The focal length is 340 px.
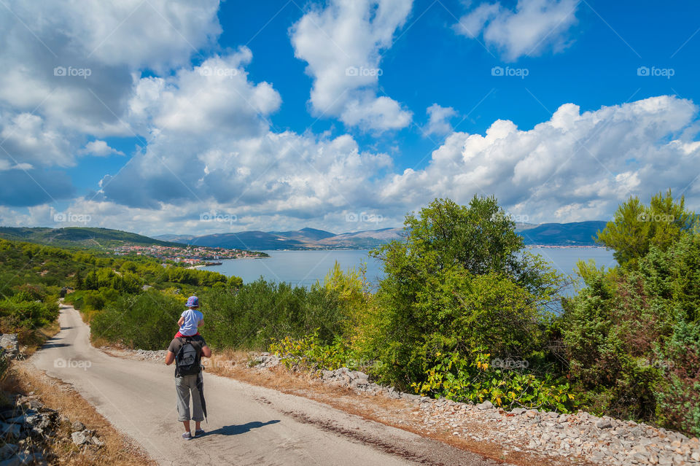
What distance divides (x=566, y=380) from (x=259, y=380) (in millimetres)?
8817

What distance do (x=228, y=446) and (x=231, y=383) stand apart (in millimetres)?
4465

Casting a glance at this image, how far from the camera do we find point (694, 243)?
29.9ft

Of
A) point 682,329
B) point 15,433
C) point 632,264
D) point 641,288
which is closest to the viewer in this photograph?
point 15,433

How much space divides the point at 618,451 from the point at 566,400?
5.17 meters

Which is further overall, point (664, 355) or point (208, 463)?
point (664, 355)

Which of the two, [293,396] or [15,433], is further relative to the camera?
[293,396]

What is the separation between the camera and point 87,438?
4.90 meters

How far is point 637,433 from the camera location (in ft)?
16.6

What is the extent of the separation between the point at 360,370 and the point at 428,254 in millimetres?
3946

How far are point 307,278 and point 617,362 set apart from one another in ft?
159

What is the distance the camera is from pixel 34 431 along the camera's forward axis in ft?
15.3

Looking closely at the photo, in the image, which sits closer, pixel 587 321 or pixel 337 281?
pixel 587 321

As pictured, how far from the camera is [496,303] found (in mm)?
8406

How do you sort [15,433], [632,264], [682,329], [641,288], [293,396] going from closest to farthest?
[15,433]
[682,329]
[293,396]
[641,288]
[632,264]

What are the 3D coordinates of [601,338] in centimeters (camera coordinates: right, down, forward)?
(681, 284, 906)

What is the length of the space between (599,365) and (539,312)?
82.2 inches

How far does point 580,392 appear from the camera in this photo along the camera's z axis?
9.12 metres

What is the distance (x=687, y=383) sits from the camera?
5504 millimetres

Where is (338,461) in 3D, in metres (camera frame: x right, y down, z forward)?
(-0.16, 3.17, 4.66)

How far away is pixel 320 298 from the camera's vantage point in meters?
17.4

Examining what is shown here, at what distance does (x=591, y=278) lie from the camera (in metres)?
9.90

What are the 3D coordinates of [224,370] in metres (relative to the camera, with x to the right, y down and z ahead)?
(-4.13, 4.52, 10.99)
